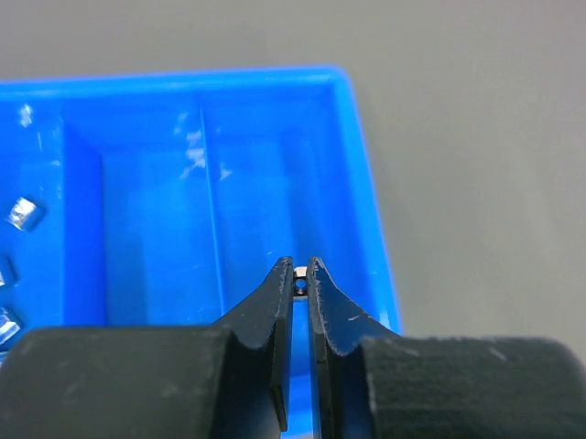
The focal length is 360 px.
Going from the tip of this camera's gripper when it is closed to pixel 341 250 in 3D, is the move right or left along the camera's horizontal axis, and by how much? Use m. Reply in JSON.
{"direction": "right", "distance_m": 0.028}

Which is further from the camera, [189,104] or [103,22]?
[103,22]

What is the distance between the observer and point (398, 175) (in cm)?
29.9

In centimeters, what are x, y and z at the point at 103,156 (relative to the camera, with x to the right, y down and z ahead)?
(-14.4, -4.7, 26.3)

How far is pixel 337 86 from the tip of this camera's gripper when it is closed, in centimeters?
12.0

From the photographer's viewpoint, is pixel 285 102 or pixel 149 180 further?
pixel 149 180

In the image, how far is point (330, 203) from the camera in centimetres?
25.3

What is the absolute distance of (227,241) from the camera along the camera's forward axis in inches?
10.40

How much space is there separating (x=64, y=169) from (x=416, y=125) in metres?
0.268

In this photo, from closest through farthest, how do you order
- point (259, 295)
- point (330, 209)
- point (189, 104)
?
point (259, 295) < point (189, 104) < point (330, 209)

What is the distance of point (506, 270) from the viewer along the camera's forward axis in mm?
291

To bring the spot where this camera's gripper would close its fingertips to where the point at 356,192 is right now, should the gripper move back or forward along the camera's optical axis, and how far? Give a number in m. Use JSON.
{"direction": "forward", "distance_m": 0.052}

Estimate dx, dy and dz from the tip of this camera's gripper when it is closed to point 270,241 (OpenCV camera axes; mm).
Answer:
(-21, -3, 119)

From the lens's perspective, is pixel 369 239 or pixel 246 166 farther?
pixel 246 166

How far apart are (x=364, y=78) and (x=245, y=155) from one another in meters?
0.131

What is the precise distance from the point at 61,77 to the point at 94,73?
2.5cm

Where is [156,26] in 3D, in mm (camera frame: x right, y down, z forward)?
(-121, -166, 304)

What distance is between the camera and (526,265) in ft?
0.966

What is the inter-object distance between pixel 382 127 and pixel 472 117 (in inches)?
3.45

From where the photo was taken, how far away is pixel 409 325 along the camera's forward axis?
0.270m

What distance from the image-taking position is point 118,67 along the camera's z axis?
0.952 feet

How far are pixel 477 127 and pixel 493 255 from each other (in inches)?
4.58

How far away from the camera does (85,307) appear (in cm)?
21.2

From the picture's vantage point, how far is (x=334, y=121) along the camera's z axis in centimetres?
22.0

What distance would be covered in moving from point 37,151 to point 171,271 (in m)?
0.120

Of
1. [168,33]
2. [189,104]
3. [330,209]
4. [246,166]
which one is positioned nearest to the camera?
[189,104]

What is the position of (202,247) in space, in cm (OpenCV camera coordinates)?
(-6.9, 2.0, 26.0)
